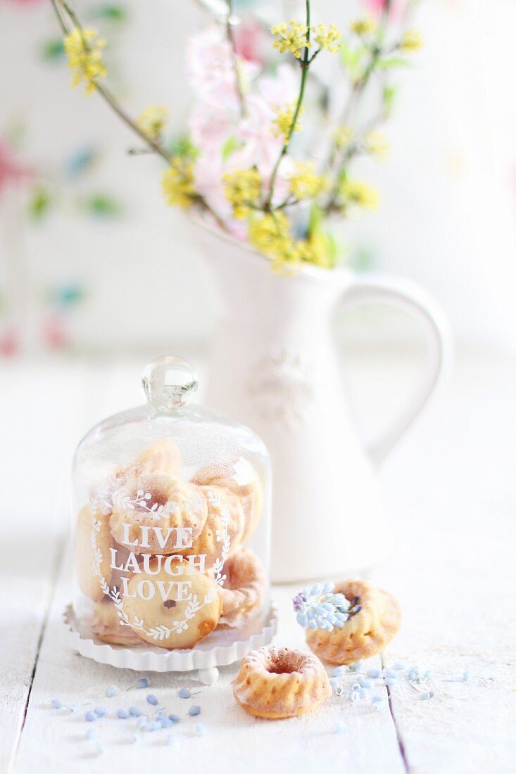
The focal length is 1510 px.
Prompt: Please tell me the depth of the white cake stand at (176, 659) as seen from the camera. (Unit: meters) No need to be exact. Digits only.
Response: 0.77

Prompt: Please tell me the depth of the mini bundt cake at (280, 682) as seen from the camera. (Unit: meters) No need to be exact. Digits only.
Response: 0.73

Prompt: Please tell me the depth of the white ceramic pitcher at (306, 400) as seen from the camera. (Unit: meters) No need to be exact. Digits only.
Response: 0.89

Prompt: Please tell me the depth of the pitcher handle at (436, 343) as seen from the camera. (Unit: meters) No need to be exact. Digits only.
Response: 0.93

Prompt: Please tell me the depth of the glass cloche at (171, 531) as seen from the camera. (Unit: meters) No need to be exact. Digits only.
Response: 0.75

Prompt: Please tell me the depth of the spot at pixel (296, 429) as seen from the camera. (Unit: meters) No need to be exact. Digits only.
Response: 0.89

